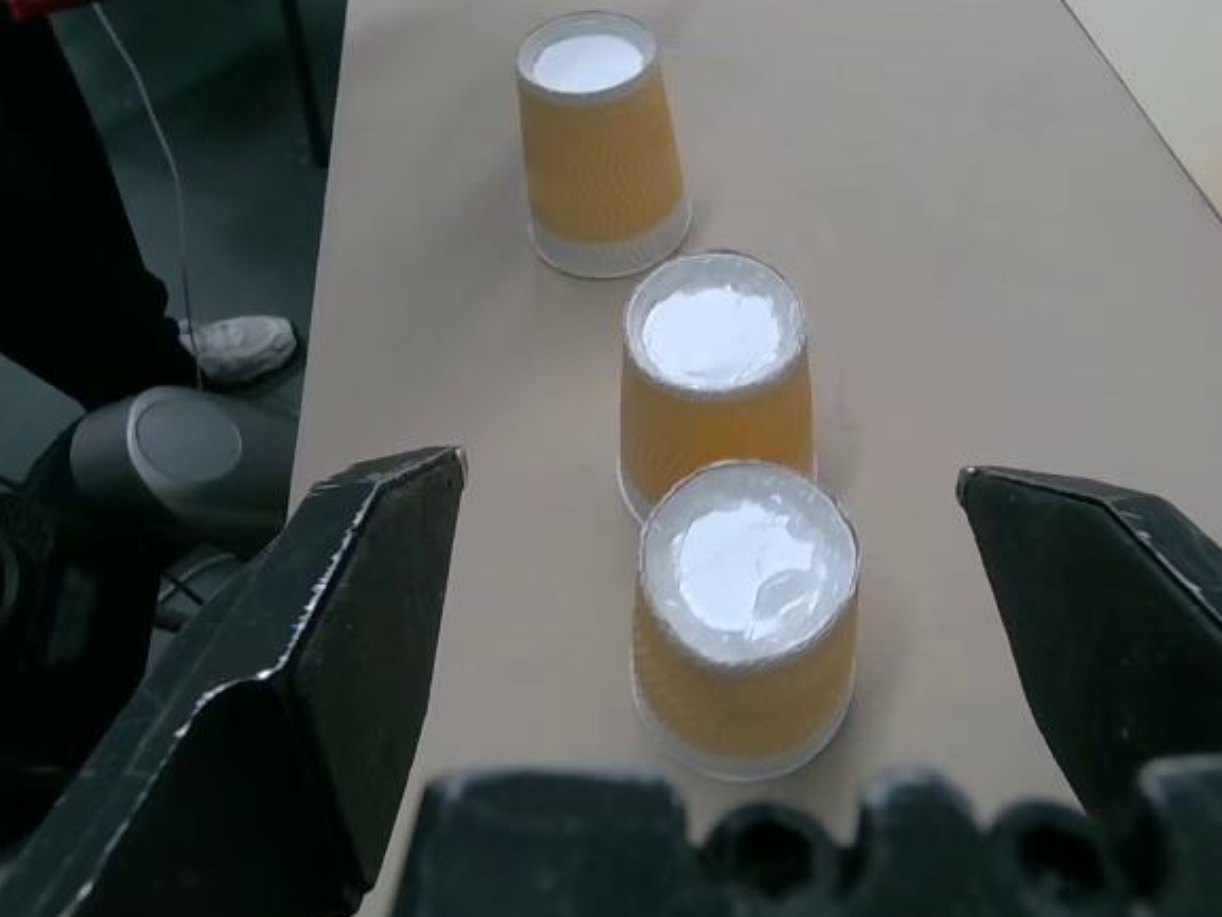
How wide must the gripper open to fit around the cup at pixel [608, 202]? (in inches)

Around 2.4 inches

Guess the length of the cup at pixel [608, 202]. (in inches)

Around 4.0 inches

